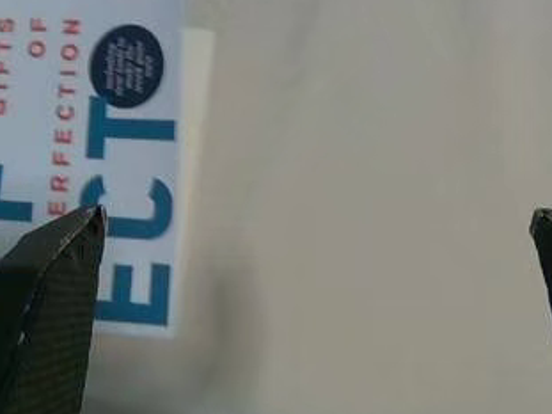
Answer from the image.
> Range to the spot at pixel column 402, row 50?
Maybe 0.348 metres.
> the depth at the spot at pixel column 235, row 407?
Somewhere near 0.294 metres.
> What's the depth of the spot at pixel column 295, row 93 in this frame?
The camera is 0.336 metres from the spot at pixel column 295, row 93.
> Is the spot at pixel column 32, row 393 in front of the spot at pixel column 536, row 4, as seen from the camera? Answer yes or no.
Yes.
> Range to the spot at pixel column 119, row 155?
Maybe 0.291 metres.
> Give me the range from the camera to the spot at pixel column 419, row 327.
It's about 0.301 metres away.
